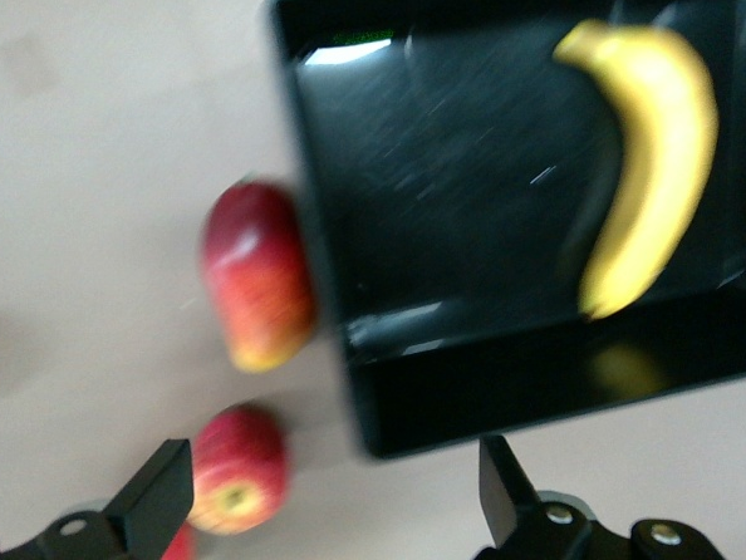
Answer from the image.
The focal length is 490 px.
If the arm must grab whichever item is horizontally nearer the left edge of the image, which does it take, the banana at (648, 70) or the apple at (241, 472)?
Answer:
the apple
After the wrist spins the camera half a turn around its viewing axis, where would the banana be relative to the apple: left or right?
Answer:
left
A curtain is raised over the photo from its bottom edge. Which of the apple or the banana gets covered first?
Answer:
the apple
